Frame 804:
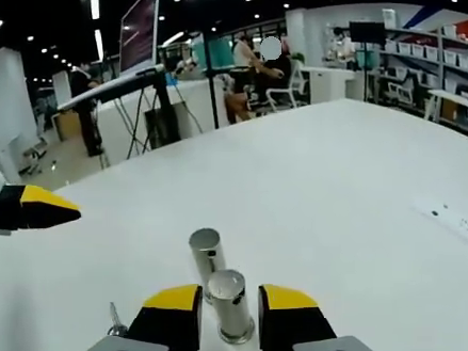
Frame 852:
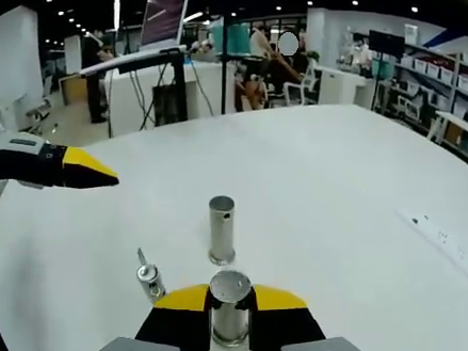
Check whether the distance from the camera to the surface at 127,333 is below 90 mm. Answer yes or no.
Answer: No.
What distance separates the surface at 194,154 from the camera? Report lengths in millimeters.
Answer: 374 mm.
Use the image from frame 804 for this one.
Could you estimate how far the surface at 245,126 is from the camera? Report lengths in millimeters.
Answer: 549 mm.
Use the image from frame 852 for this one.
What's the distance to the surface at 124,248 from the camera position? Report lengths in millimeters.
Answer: 200 mm.
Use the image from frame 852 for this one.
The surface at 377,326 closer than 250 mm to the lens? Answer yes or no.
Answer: Yes.
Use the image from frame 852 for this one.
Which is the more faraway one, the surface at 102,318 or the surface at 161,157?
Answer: The surface at 161,157.
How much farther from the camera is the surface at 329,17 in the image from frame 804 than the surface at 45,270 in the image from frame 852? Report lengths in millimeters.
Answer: 4052 mm.
